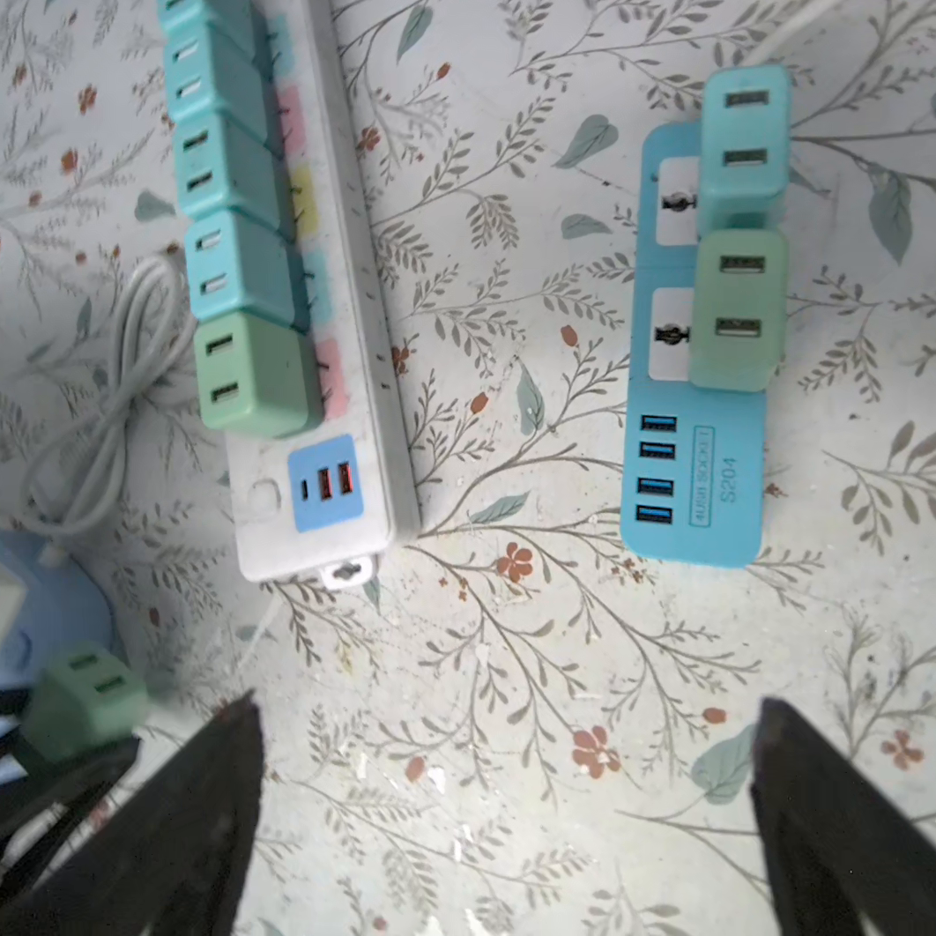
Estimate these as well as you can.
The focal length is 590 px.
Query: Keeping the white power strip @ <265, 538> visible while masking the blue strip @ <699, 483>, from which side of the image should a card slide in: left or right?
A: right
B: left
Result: A: right
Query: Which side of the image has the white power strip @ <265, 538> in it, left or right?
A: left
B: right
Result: A: left
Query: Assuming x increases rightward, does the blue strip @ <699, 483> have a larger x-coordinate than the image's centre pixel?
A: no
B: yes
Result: B: yes
